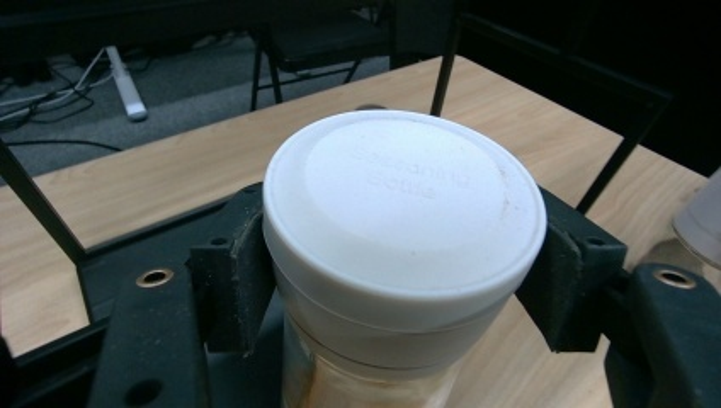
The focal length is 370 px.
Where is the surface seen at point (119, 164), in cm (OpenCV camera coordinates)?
(-25.3, -4.2, 38.5)

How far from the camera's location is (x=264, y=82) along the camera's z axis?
5.515 ft

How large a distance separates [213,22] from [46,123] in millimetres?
1721

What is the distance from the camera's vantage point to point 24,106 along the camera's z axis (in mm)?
1526

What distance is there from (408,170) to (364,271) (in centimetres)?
2.3

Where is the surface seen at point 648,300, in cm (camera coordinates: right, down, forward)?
(4.8, 1.6, 6.1)

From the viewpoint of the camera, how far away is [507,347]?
26.8 cm

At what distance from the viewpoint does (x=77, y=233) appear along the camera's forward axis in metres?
0.32

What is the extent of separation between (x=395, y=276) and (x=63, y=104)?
2.02 m

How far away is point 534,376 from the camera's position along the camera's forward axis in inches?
9.99

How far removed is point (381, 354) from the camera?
6.3cm

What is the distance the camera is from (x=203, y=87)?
5.737 ft

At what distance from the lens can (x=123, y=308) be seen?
6.0cm

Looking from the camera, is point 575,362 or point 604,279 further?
point 575,362

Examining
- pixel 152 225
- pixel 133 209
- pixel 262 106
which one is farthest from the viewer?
pixel 262 106

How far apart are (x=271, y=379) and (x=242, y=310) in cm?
17.8

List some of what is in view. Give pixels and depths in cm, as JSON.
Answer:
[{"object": "jar", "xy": [400, 255], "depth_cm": 5.5}]

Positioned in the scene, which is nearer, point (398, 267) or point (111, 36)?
point (398, 267)
